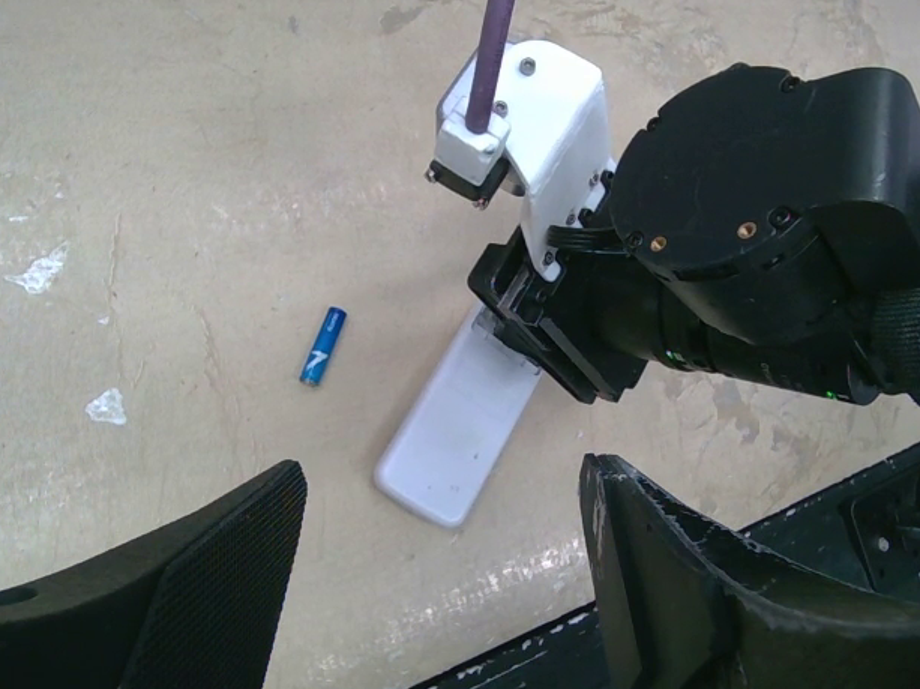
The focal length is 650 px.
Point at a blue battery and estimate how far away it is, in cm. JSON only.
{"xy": [327, 338], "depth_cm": 33.6}
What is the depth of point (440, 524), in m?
0.338
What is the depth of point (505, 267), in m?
0.254
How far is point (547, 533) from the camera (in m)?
0.377
